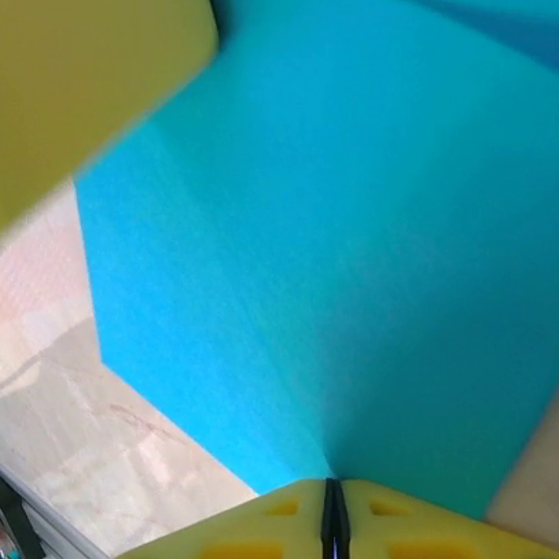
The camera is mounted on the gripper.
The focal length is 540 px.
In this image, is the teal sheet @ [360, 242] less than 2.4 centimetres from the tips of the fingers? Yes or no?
no
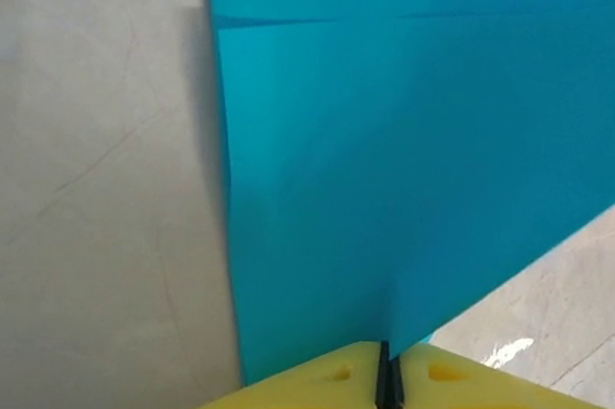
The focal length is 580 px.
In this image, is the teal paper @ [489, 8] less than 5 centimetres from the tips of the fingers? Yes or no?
no
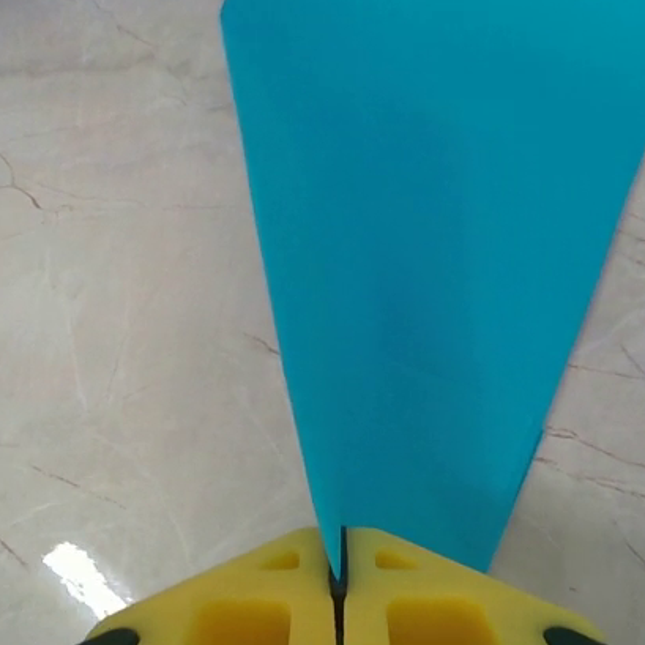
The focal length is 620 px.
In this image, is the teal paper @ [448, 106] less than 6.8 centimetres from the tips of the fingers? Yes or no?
no
